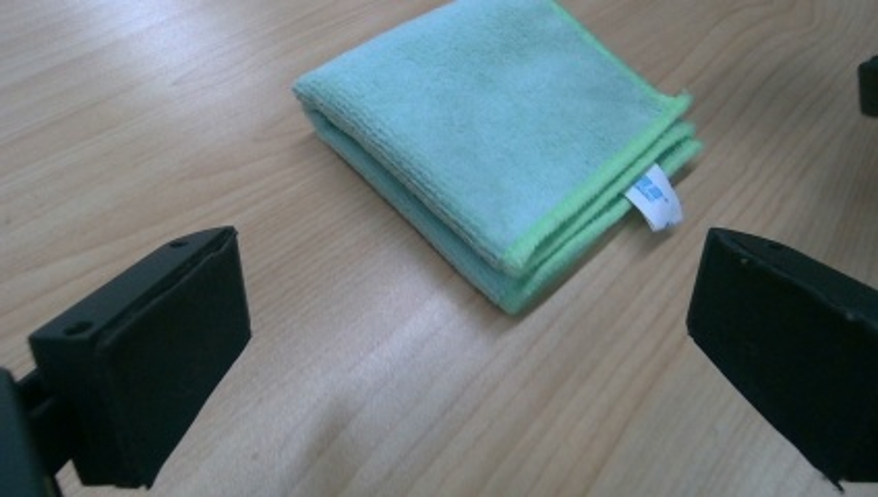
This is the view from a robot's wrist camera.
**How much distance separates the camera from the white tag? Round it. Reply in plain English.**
The z-distance from the camera to the white tag is 7 in.

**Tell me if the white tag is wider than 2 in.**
No

